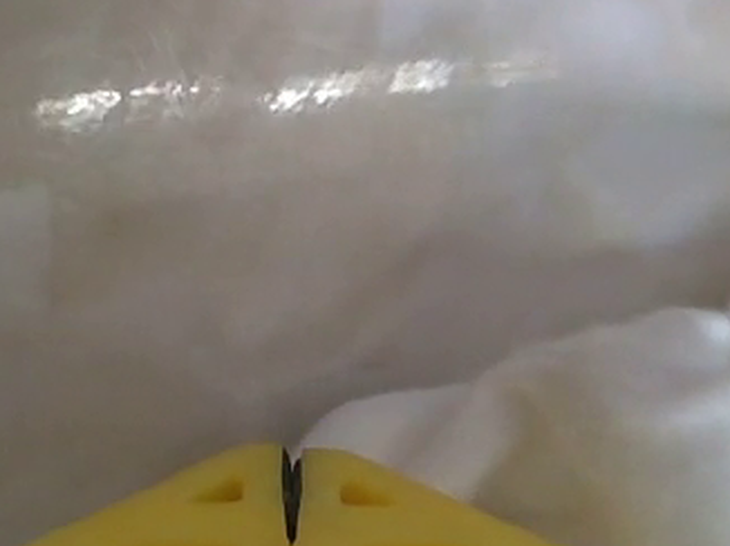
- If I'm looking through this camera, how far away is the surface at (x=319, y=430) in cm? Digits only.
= 10.8
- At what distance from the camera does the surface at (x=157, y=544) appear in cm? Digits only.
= 7.4
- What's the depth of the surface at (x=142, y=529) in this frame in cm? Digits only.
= 7.5
